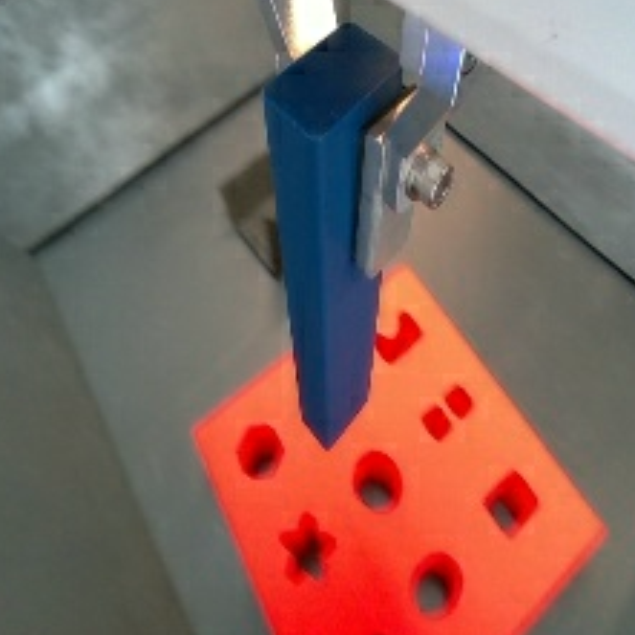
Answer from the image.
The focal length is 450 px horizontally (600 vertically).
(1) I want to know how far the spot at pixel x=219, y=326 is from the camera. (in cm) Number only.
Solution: 48.2
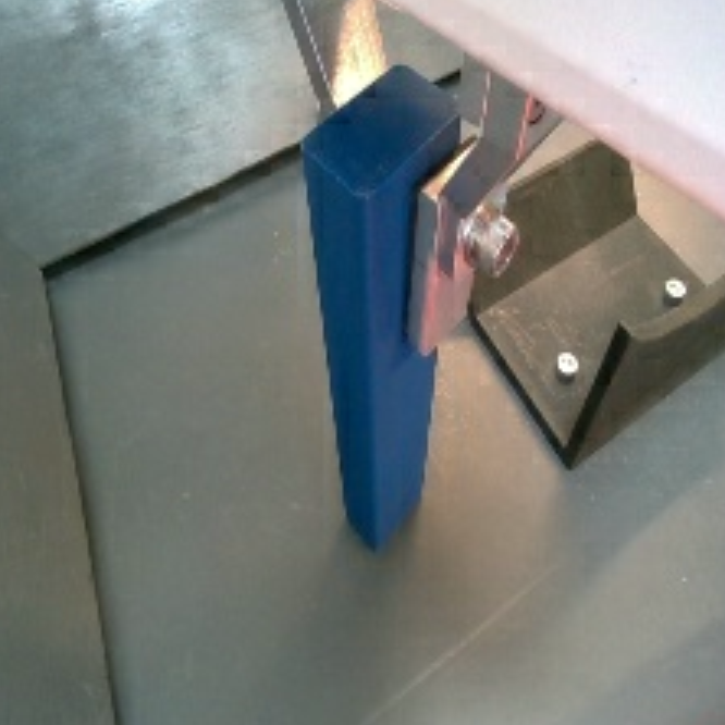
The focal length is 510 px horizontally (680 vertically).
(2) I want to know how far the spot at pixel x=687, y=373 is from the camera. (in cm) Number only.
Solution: 25.2
